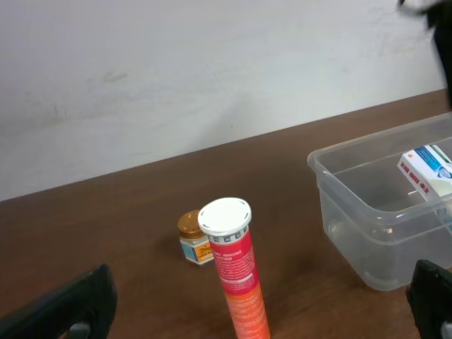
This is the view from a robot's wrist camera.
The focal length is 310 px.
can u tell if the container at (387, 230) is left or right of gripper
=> Right.
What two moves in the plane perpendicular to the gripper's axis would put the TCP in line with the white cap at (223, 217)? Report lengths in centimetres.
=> 2.4 cm left; 3.4 cm down.
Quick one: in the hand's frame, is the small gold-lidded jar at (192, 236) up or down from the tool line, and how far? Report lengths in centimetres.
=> 13.8 cm down.
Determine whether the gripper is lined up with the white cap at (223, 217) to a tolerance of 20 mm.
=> No.
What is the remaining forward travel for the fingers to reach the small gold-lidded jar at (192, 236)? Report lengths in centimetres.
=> Approx. 19.4 cm.
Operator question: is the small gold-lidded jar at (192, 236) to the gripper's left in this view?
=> Yes.
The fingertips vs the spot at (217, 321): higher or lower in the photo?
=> Higher.
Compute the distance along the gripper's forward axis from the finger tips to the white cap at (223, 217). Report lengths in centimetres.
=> Approx. 8.2 cm.
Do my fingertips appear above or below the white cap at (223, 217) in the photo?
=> Below.
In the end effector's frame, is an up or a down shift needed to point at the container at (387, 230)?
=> Down.
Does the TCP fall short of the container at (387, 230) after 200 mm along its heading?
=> No.
